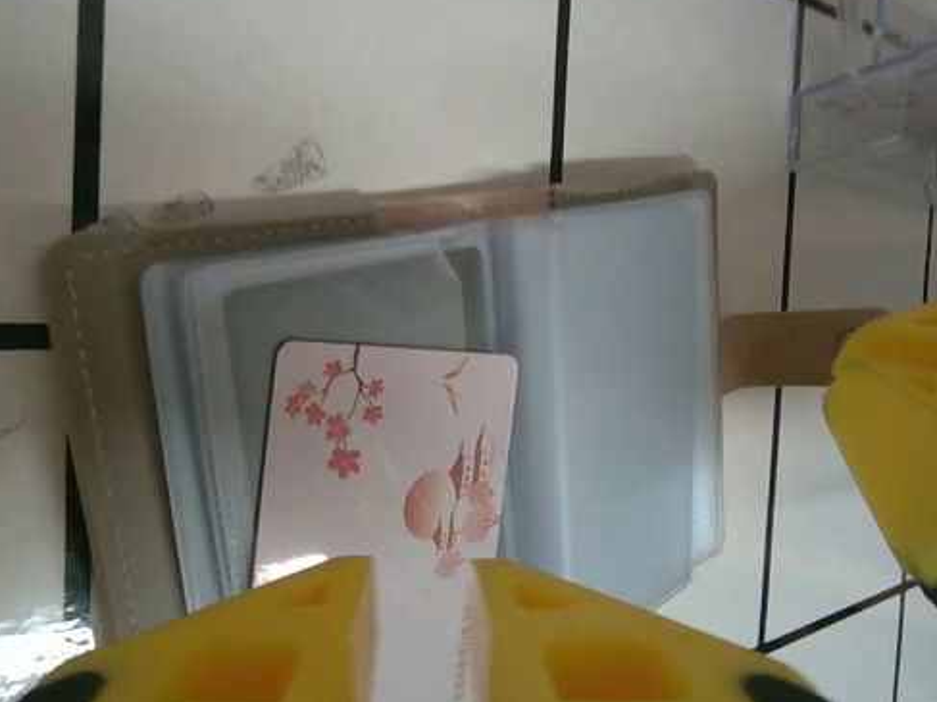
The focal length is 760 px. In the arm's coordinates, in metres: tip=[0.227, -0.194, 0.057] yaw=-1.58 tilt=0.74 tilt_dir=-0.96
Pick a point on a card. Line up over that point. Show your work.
Card: pixel (387, 437)
Going straight down, the gripper lands at: (287, 516)
Error right in the image ≈ 0.019 m
Error up in the image ≈ 0.011 m
Image right, in the arm's axes = (cos(yaw), sin(yaw)) = (cos(-1.58), sin(-1.58)) = (-0.009, -1.000)
Image up, in the arm's axes = (-sin(yaw), cos(yaw)) = (1.000, -0.009)
Move = error right × image right + error up × image up = 0.019 × (-0.009, -1.000) + 0.011 × (1.000, -0.009) = (0.011, -0.019) m
New position = tip + move = (0.227, -0.194) + (0.011, -0.019) = (0.238, -0.213) m
Length of the move = √(0.011² + (-0.019)²) = 0.022 m
Lined up before moving (within 0.02 m)? 0.022 ≥ 0.02, so no
